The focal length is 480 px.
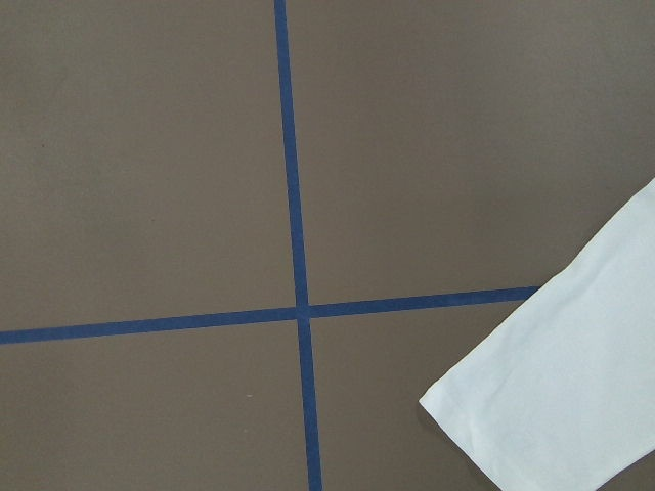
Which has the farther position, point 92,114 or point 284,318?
point 92,114

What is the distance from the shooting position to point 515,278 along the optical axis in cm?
37.5

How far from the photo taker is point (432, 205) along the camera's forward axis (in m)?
0.385

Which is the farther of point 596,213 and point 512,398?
point 596,213

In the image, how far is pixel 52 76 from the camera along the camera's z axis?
40.8 centimetres

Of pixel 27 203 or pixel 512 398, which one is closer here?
pixel 512 398

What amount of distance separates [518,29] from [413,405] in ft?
1.075

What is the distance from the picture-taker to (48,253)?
383mm

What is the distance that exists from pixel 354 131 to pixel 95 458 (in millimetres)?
325

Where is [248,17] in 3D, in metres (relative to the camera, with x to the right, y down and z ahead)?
(-0.070, -0.201, 0.414)

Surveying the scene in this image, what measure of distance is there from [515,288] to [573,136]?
13.8cm

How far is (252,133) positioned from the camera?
39.7 centimetres

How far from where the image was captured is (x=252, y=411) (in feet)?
1.183

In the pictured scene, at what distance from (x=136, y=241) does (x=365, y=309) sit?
0.191 metres

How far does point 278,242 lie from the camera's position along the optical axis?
0.382 m

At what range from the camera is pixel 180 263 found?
14.96 inches

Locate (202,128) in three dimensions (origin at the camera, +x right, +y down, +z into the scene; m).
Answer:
(-0.105, -0.100, 0.398)

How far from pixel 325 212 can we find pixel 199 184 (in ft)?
0.350

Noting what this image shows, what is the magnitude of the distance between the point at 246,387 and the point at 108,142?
231 millimetres

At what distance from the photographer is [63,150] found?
1.302 feet

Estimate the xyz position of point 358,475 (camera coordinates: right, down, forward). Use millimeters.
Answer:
(23, 168, 353)
